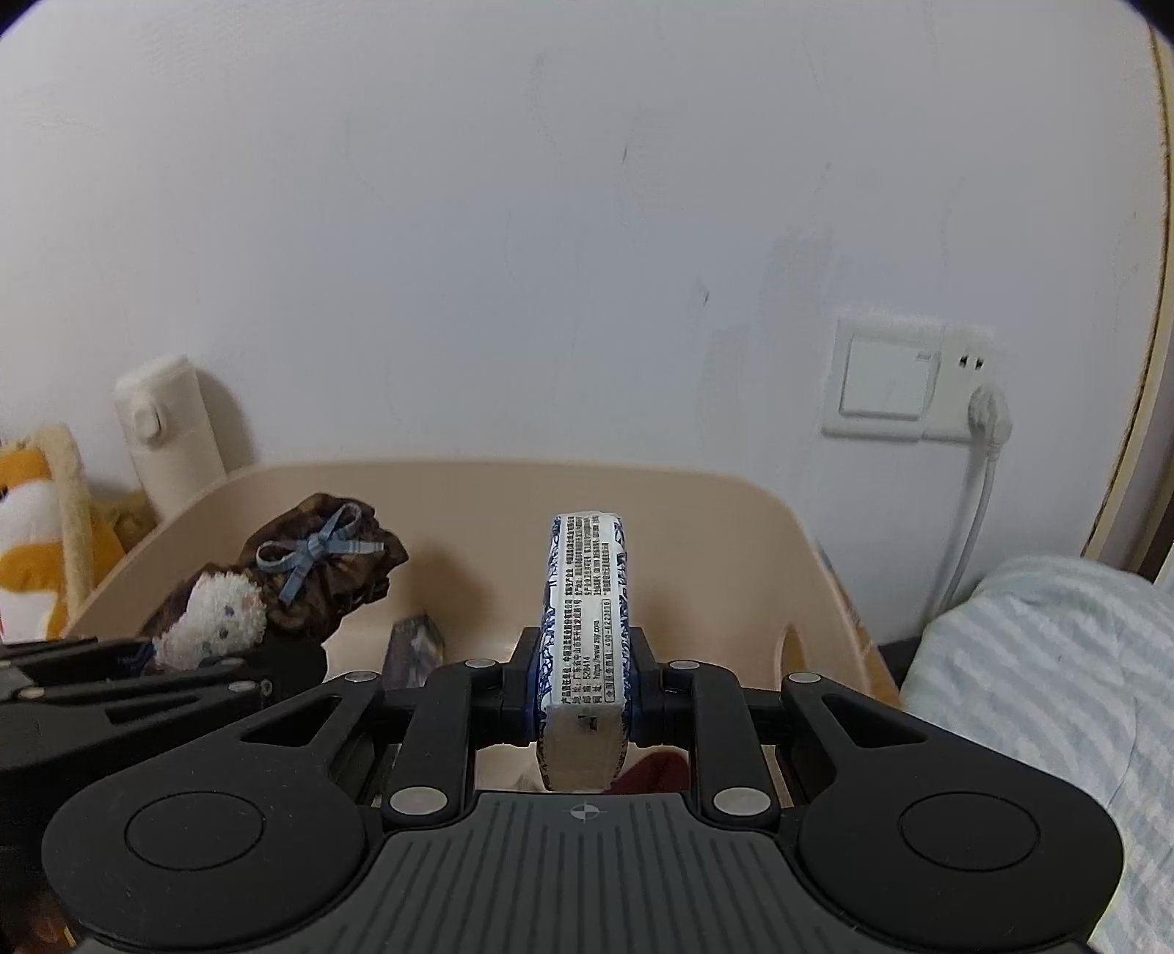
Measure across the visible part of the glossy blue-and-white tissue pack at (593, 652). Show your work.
Actual span ~ 1.7 cm
Edges: (539, 652), (629, 652)
Apparent span = 629 - 539 = 90 px
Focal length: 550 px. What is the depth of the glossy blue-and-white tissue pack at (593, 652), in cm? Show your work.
Depth = focal length * actual span / apparent span = 550 * 1.7 / 90 = 10.4 cm
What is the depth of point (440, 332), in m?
0.313
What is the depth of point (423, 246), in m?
0.283
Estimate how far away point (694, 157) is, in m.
0.259
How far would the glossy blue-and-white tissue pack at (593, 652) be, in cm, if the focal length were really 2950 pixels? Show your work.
Depth = focal length * actual span / apparent span = 2950 * 1.7 / 90 = 55.7 cm
